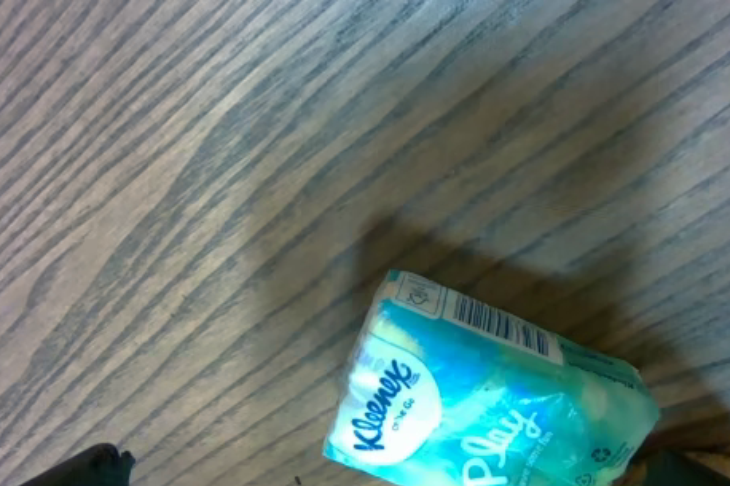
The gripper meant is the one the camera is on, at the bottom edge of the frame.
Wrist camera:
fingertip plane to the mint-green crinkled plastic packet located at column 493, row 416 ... 0.031 meters.
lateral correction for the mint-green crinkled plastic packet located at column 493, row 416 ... Right.
